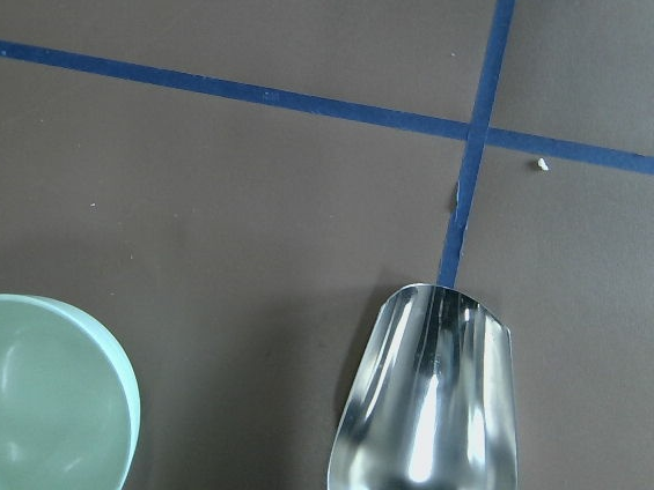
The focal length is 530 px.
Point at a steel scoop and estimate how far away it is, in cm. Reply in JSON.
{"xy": [428, 415], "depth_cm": 29.5}
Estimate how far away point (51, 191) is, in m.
0.328
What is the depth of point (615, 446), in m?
0.302
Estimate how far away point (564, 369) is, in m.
0.303
